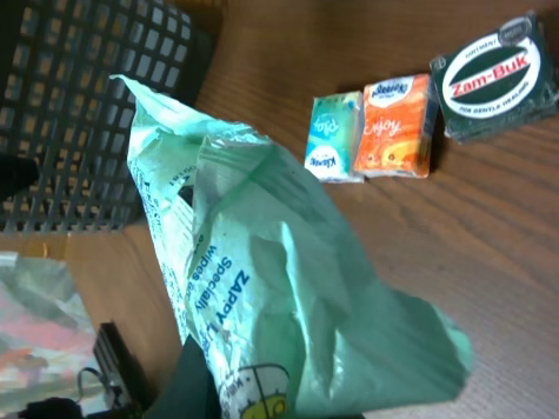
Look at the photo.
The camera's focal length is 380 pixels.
<question>How should the green wipes pack at (326, 346) be displaced, using the camera's left/right, up/down and forward/back directions, so that it sits where the packet at (399, 99) is? Use cm.</question>
<answer>10.5 cm to the right, 10.3 cm up and 21.5 cm forward</answer>
<question>Is the packet too wide relative to a 3 cm gripper opening? Reply YES or NO.</question>
<answer>YES</answer>
